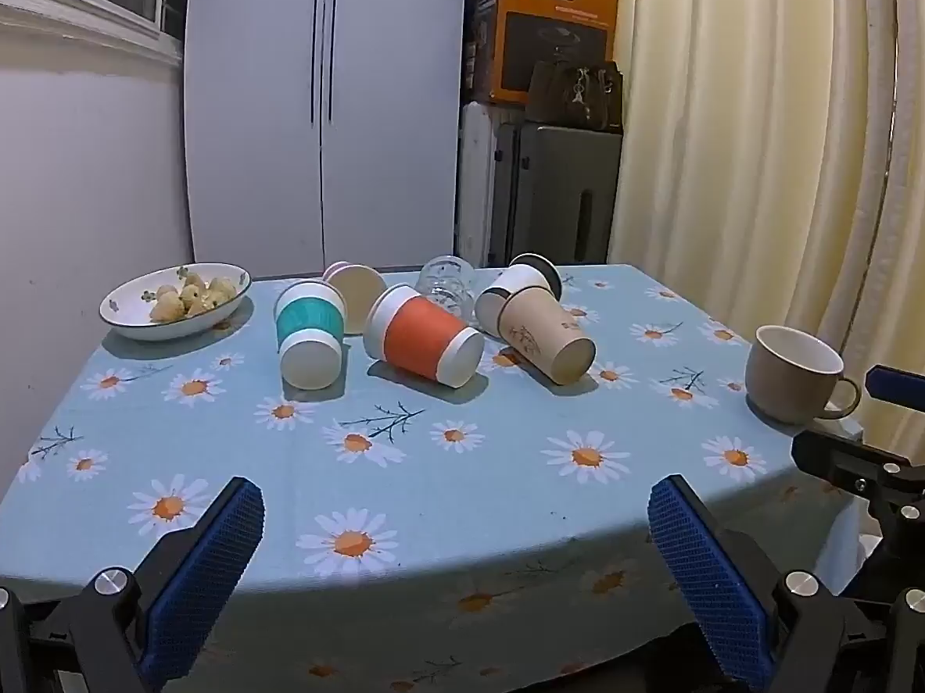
Input: Find the depth of the tan paper cup at [547, 334]. Answer in mm.
Output: 434
Input: how wide would u say the tan paper cup at [547, 334] is
Answer in mm.
Output: 58
Input: Identify whichever of the teal-sleeved cup at [306, 334] and the black-and-white cup at [524, 281] lies farther from the camera.
Output: black-and-white cup
Input: Now determine: the beige mug at [795, 373] or the pink cup at [353, 283], which is farther from the camera?
Output: pink cup
Input: Compute the norm of the vector from the blue daisy cloth at [457, 474] to the orange-sleeved cup at [422, 337]. Answer in mm.
Output: 131
Input: Can u tell how long the tan paper cup at [547, 334] is
Answer in mm.
Output: 104
